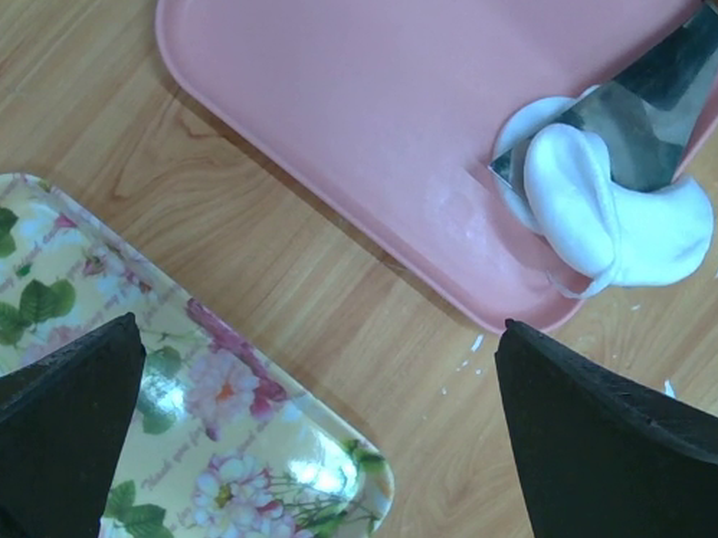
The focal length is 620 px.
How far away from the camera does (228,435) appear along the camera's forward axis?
0.867 ft

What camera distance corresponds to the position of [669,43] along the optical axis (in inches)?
10.93

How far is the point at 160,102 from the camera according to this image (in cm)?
25.3

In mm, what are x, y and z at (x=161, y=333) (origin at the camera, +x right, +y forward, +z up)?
(-83, 256, -27)

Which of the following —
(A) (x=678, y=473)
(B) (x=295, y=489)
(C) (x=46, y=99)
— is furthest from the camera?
(B) (x=295, y=489)

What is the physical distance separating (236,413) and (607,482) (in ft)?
0.633

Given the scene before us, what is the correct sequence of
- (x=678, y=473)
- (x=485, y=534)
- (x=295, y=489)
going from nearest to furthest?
(x=678, y=473) → (x=295, y=489) → (x=485, y=534)

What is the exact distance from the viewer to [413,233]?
27.5 centimetres

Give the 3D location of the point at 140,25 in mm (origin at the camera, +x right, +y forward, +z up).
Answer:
(-90, 249, 101)

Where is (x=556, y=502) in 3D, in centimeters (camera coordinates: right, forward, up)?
(3.6, 11.6, -4.3)

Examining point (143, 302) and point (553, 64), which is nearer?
point (143, 302)

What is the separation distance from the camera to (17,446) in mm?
86

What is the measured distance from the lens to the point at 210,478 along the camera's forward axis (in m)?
0.264

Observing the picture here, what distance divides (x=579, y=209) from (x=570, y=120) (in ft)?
0.136

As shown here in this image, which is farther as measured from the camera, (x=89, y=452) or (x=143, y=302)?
(x=143, y=302)

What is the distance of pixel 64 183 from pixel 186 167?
0.164 ft

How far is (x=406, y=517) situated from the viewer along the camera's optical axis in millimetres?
286

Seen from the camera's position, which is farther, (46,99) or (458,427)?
(458,427)

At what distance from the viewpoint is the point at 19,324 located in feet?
0.806

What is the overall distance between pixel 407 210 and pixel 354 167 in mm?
30

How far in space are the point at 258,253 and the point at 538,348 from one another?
0.162 metres

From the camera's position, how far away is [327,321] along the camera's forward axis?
27.3 centimetres

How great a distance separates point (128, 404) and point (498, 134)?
0.660 ft
